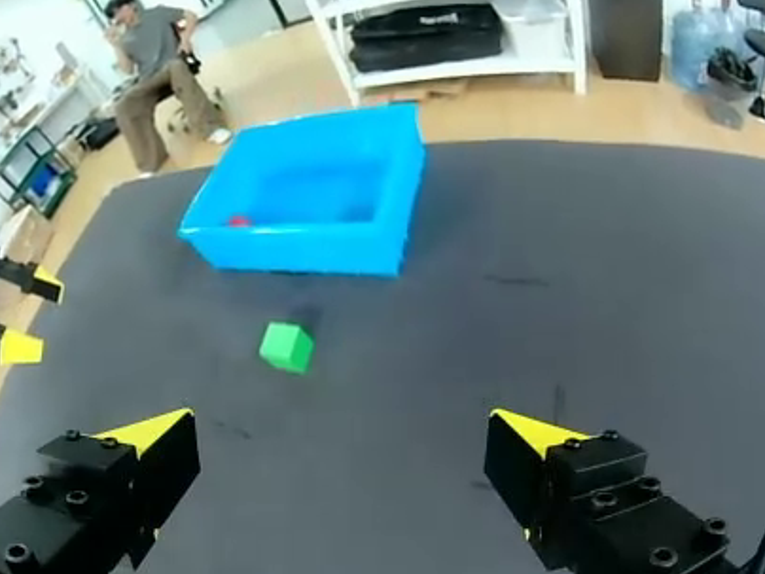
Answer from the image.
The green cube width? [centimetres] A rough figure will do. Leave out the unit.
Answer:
4
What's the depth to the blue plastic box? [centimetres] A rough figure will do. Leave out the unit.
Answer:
46
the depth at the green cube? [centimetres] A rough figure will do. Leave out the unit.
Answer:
32
